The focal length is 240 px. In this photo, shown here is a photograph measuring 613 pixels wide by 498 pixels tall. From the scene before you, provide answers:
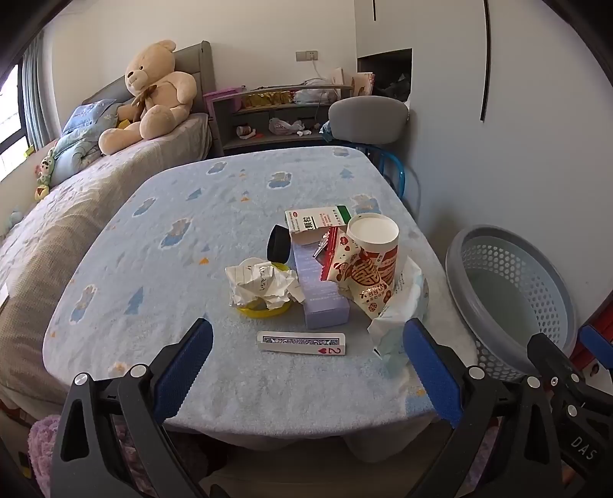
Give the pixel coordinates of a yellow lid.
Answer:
[264,312]

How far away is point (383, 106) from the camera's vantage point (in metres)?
0.772

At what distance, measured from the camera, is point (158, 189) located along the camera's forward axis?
53.6cm

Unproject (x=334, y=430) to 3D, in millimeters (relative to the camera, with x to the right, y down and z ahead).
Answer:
(23, 145, 165)

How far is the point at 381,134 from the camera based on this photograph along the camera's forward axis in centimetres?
90.1

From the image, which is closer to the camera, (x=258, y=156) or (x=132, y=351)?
(x=132, y=351)

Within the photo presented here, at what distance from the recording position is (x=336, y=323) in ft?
0.776

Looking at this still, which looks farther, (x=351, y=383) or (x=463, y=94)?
(x=463, y=94)

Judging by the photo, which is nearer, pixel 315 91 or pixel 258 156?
pixel 258 156

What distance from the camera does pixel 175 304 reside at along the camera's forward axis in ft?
0.876

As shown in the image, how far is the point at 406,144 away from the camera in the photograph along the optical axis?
0.948m

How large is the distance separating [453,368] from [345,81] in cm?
205.4

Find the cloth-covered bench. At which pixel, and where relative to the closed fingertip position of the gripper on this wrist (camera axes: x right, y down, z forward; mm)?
(153, 268), offset (-245, -24, 187)

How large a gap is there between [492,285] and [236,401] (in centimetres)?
47.7

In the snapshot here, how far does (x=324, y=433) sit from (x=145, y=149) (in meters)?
1.145

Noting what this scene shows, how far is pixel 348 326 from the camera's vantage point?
240mm

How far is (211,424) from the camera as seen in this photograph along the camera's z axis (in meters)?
0.166

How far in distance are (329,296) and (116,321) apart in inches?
11.62

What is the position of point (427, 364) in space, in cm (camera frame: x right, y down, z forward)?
(5.0, 4.3, 8.3)
